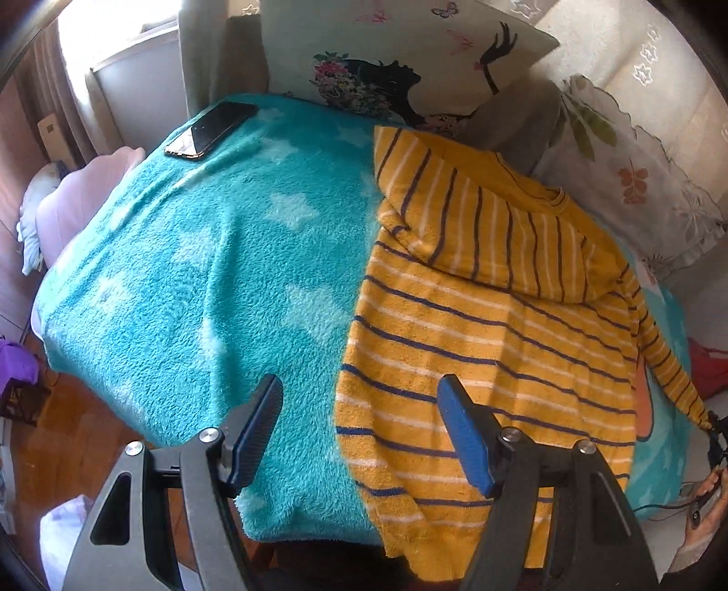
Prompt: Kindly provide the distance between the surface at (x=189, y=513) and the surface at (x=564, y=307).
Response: 357 mm

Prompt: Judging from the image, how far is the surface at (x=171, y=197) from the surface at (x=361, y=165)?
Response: 236 mm

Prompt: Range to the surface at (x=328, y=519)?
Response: 163 mm

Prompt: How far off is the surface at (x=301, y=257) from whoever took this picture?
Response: 247 mm

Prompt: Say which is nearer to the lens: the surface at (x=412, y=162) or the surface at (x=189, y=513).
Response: the surface at (x=189, y=513)

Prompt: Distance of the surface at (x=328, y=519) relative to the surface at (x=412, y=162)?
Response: 335 mm

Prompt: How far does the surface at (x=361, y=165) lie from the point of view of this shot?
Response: 315 mm

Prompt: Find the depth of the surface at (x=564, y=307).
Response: 263 mm

